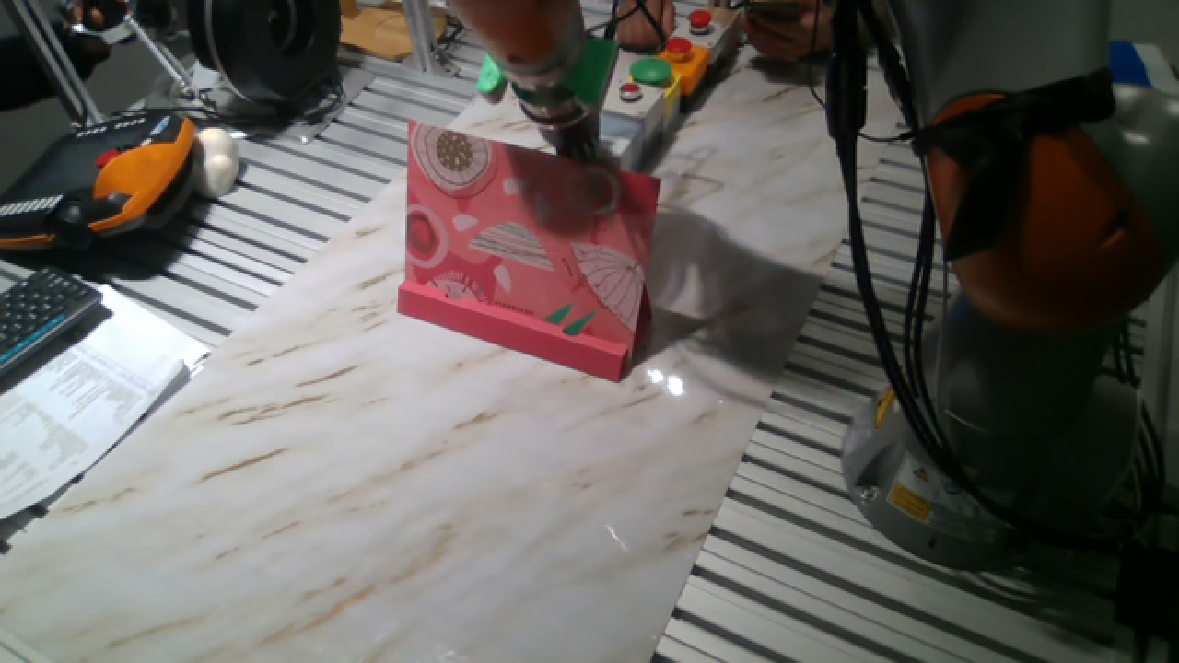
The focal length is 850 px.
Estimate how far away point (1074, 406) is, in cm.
65.2
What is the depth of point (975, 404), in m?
0.668
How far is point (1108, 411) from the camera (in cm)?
66.8
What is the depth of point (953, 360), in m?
0.683
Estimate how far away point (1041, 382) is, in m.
0.653
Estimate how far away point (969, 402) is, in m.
0.670
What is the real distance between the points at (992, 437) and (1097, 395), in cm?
8.3
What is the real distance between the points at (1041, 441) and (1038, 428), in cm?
1.3
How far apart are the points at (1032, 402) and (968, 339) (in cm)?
6.7
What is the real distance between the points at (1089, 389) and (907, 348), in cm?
13.9
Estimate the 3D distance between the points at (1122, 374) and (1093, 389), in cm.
3.1
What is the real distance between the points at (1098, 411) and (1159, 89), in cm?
24.6
